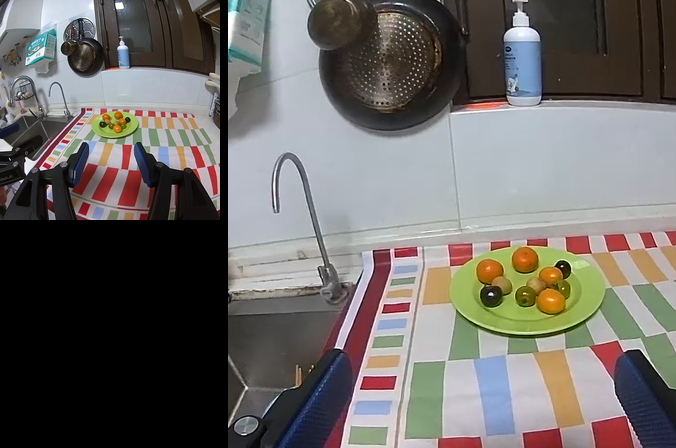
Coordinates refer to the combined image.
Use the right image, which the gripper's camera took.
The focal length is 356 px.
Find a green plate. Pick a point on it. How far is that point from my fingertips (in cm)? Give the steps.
Where the fingertips would meet: at (482, 349), depth ≈ 13.1 cm
Green plate: at (579, 315), depth ≈ 43.1 cm
Forward = object depth - fingertip depth = 43.1 - 13.1 = 30.0 cm
Right of the fingertips ≈ 12.1 cm
Down from the fingertips ≈ 3.9 cm
Total distance = √(forward² + right² + down²) = √(30.0² + 12.1² + 3.9²) = 32.6 cm
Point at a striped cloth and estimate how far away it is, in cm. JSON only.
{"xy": [545, 442], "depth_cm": 29.4}
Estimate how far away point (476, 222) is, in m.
0.619
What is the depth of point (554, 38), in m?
0.545
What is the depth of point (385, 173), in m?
0.566
